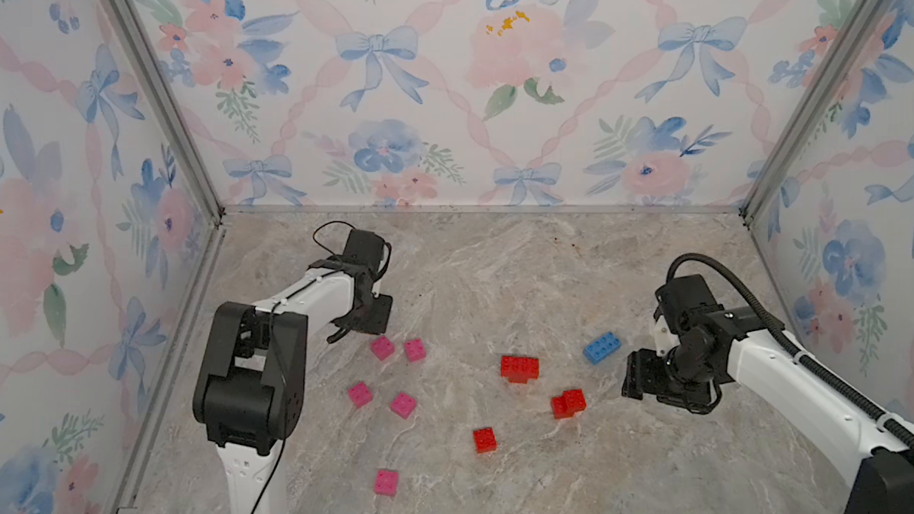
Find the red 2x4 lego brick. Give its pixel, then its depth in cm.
(514, 369), 95.1 cm
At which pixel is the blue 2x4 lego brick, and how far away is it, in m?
(602, 348), 0.993 m
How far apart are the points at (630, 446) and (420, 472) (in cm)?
34.0
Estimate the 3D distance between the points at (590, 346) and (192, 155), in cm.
85.8
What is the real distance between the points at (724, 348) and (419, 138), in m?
0.723
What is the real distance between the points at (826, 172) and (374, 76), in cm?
84.9
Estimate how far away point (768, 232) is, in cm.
122.3
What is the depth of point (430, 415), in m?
0.939
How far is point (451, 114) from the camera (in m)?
1.083
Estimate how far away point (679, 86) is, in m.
1.040
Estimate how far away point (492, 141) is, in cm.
113.6
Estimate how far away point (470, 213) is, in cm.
123.3
